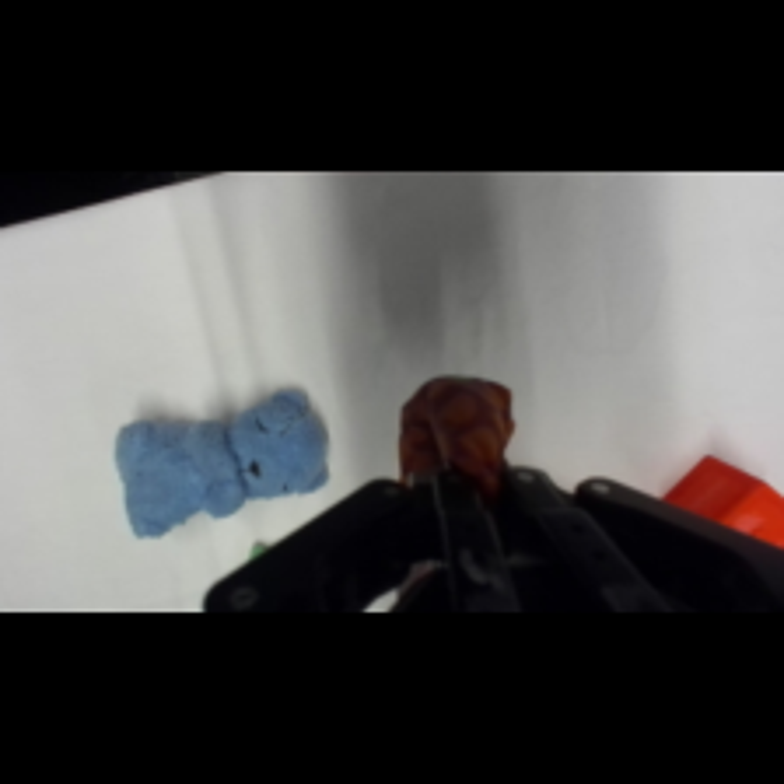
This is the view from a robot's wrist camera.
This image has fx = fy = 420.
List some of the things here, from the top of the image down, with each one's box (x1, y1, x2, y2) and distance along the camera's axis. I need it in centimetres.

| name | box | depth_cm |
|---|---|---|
| blue teddy bear | [116, 392, 329, 539] | 28.7 |
| red block | [665, 458, 784, 550] | 29.8 |

